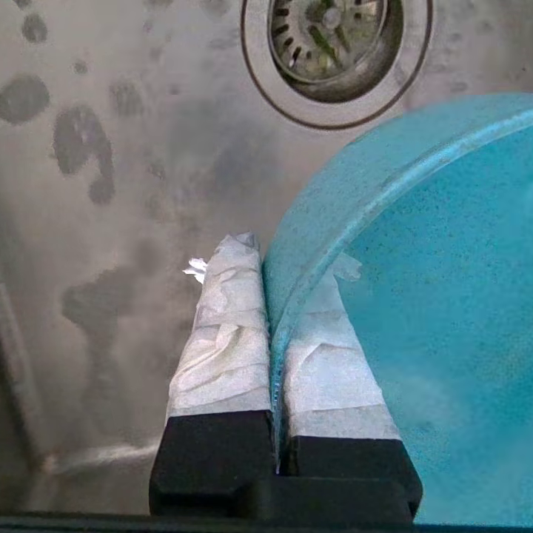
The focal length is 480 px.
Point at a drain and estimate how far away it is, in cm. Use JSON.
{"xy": [333, 50], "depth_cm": 29.0}
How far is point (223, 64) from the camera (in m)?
0.280
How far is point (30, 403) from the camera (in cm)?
32.1
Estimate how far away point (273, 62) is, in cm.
28.6
